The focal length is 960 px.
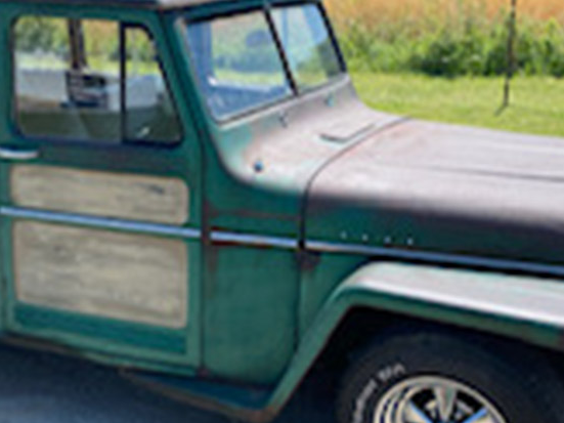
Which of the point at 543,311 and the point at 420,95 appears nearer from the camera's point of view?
the point at 543,311

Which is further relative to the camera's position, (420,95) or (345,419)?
(420,95)

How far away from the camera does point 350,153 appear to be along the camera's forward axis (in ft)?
14.5

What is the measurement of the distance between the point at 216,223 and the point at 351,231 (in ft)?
1.88

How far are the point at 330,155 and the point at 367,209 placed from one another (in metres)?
0.53

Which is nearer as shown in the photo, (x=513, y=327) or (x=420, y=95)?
(x=513, y=327)

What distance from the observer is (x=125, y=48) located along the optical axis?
419 centimetres

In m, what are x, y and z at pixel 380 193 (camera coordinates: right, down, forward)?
(0.39, -0.07, 3.92)

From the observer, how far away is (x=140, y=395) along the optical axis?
4.91 metres

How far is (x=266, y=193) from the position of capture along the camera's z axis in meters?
3.98

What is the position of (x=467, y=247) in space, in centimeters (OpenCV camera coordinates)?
(71, 14, 377)

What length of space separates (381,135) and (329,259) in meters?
1.08

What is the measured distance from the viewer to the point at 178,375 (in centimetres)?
427

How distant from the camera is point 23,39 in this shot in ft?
14.4

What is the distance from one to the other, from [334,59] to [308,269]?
171cm

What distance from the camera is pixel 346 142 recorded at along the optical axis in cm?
457

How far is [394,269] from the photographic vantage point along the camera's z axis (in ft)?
12.4

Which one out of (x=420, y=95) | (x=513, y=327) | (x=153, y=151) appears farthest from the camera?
(x=420, y=95)

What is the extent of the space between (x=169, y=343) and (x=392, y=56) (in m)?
12.9

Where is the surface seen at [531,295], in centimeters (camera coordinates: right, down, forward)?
(89, 30, 354)

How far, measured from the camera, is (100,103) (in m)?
4.31

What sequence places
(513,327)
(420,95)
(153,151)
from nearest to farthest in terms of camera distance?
(513,327) → (153,151) → (420,95)

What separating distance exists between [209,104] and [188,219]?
0.49 metres
